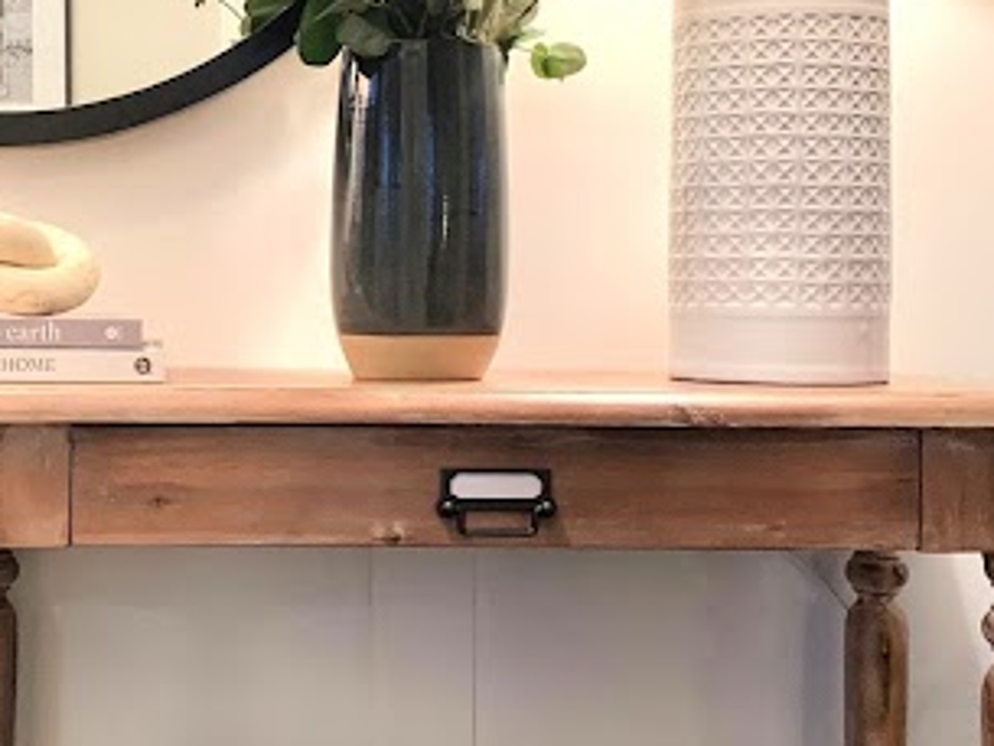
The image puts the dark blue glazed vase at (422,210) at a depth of 2.10 meters.
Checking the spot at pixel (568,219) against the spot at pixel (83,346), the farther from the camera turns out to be the spot at pixel (568,219).
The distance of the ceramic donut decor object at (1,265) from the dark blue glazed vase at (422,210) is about 0.34 meters.
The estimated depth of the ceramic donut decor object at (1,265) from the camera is 2.13 meters.
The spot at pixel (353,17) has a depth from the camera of 2.11 meters.
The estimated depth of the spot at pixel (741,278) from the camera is 2.11 meters.
